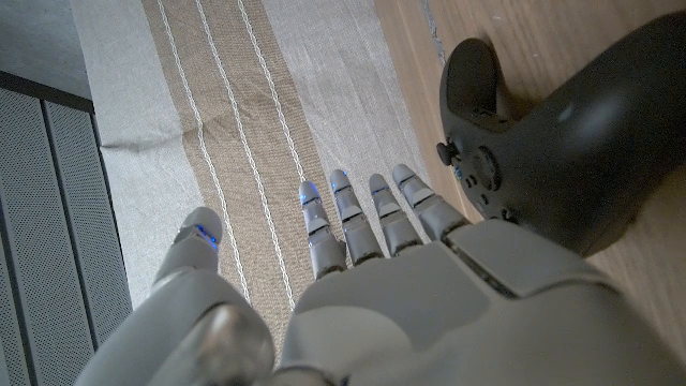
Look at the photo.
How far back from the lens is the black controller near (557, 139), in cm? 9.0 centimeters
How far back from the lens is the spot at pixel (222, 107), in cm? 60.8 centimeters
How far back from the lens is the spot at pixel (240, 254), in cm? 58.4 centimeters
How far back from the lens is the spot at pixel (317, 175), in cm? 55.5 centimeters
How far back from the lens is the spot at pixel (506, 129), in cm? 11.9 centimeters
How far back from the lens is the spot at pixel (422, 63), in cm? 33.6 centimeters
